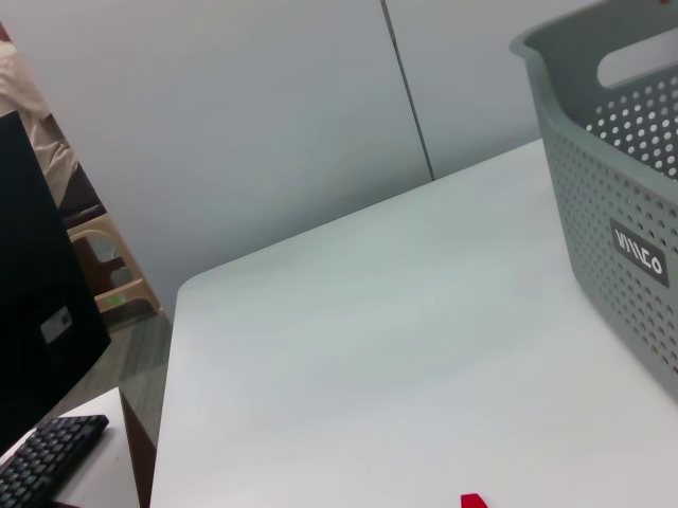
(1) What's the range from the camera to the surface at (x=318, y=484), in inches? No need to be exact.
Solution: about 17 in
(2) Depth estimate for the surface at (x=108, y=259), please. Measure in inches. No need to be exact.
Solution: about 101 in
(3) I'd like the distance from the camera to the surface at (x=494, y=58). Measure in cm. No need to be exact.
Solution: about 76 cm
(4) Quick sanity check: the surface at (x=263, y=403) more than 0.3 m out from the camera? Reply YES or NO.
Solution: YES
